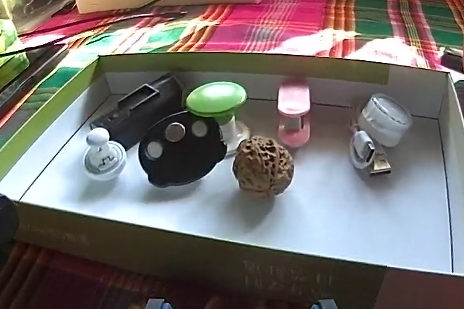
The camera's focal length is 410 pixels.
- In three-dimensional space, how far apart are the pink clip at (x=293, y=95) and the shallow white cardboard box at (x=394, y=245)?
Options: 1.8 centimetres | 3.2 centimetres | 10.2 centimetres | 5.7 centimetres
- 10.2 centimetres
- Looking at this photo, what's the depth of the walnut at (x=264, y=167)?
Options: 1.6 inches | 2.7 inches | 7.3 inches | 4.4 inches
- 7.3 inches
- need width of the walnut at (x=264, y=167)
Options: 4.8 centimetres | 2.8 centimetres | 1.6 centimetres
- 2.8 centimetres
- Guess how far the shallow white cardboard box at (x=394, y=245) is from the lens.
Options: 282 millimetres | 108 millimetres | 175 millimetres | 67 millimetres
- 175 millimetres
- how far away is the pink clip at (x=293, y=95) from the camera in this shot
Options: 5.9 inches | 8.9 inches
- 8.9 inches
